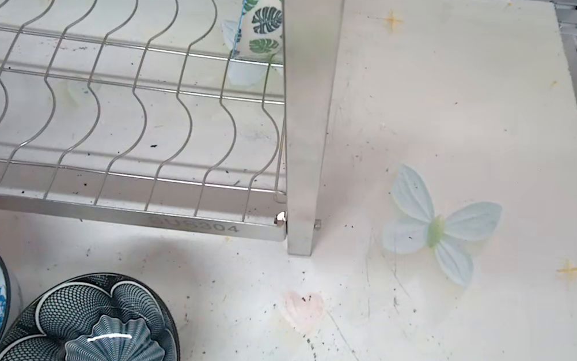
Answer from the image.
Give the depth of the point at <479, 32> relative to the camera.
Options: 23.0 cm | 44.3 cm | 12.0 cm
44.3 cm
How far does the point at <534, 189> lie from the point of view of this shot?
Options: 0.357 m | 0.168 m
0.357 m
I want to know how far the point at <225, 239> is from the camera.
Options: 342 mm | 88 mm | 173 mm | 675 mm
342 mm
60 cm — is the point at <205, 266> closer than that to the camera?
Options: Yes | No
Yes
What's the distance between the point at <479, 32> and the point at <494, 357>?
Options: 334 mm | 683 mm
334 mm
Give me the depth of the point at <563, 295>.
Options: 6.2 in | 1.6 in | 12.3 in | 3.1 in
12.3 in
